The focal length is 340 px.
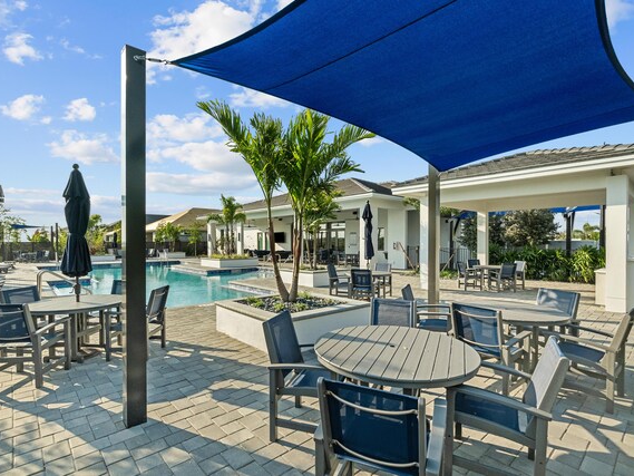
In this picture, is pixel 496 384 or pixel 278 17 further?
pixel 496 384

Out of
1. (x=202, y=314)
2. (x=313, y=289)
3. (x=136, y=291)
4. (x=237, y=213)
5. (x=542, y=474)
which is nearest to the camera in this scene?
(x=542, y=474)

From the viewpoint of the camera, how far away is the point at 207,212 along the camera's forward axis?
116ft

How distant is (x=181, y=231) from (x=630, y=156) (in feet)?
93.7

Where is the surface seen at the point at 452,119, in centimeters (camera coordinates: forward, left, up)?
(381, -153, 133)

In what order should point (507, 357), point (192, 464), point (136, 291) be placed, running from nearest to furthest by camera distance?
point (192, 464) → point (136, 291) → point (507, 357)

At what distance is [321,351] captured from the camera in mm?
2597

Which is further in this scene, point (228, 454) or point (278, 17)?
point (228, 454)

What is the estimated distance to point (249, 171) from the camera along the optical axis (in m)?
6.19

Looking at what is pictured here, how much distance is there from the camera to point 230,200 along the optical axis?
64.1 ft

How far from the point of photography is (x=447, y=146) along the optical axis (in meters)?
4.71

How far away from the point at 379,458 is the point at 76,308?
4.08 metres

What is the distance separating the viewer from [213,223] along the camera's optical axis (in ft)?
82.4

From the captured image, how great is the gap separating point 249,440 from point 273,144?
446 cm

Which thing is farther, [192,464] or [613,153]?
[613,153]

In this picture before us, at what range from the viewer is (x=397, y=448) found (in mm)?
1615

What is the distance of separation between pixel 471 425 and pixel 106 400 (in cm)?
332

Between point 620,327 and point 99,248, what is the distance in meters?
30.3

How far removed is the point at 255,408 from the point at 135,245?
6.11 feet

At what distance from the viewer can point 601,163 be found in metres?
7.76

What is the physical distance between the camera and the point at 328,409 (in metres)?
1.68

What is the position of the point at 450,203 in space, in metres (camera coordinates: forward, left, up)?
(11.94, -4.70, 1.22)

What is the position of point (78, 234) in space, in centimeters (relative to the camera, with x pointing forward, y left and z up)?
(459, 332, 5)
